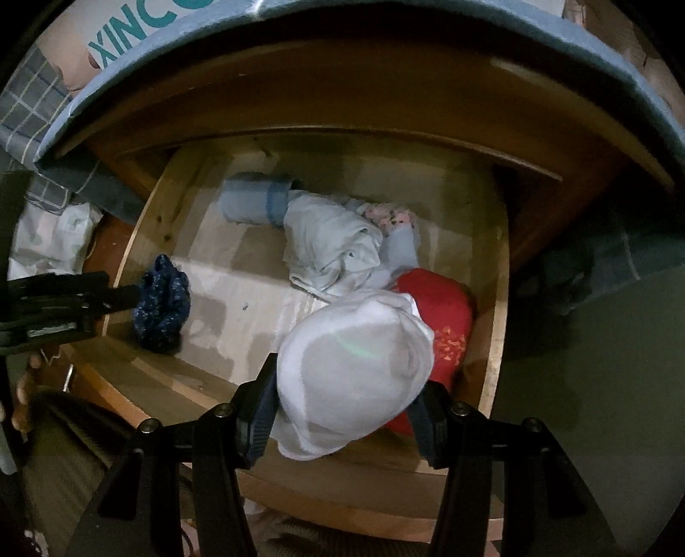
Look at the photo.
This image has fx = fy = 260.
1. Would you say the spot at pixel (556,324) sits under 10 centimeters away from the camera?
Nope
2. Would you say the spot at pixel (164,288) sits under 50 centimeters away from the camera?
Yep
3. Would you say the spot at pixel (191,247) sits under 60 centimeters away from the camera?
Yep
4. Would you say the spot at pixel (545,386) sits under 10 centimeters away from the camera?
Nope
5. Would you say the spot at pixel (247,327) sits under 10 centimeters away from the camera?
Nope
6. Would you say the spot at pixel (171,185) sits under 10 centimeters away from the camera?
Nope
